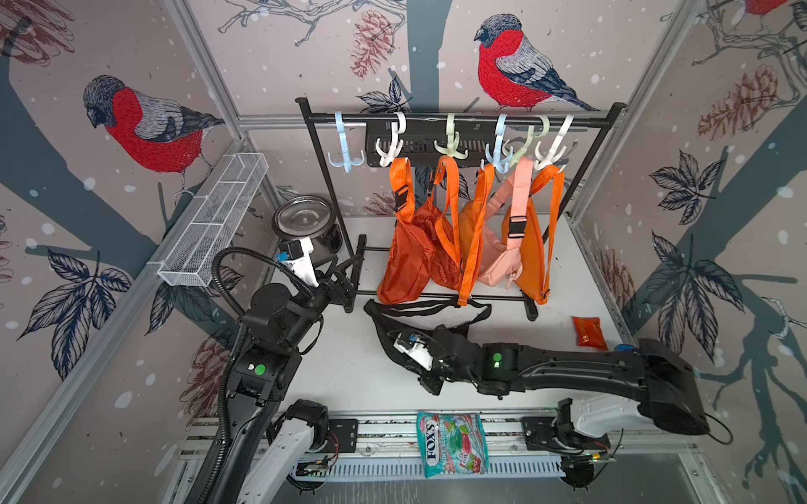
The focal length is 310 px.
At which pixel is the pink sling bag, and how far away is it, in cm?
(502, 266), 85.7 cm
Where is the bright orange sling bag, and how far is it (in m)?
(536, 250), 0.895 m
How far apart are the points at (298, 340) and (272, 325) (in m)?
0.088
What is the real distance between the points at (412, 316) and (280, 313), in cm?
53.7
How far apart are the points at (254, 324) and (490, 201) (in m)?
0.710
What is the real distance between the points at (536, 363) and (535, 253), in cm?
43.9
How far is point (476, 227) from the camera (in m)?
0.758
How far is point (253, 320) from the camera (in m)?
0.435
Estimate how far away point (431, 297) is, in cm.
97.6
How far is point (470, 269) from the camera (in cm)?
82.2
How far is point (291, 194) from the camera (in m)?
1.196
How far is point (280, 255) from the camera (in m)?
0.517
